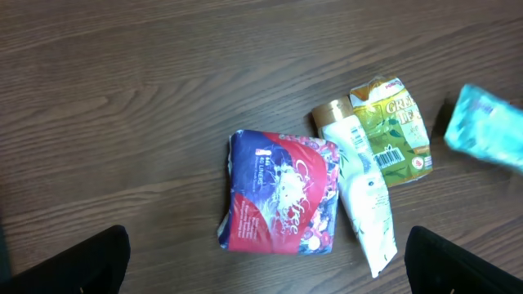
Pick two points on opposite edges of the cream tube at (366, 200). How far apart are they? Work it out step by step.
Real size ≈ 20.1 cm
Edges: (328, 103), (390, 259)
Apparent size = √((390 − 328)² + (259 − 103)²) = 168 px
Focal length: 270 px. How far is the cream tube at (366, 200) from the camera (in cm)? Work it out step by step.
Distance from the camera = focal length × real size ÷ apparent size = 270 × 20.1 ÷ 168 = 32.3 cm
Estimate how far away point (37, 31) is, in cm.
34.1
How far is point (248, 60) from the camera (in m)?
0.360
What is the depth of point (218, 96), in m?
0.351
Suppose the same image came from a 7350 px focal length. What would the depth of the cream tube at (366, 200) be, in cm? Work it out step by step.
Distance from the camera = focal length × real size ÷ apparent size = 7350 × 20.1 ÷ 168 = 879.4 cm
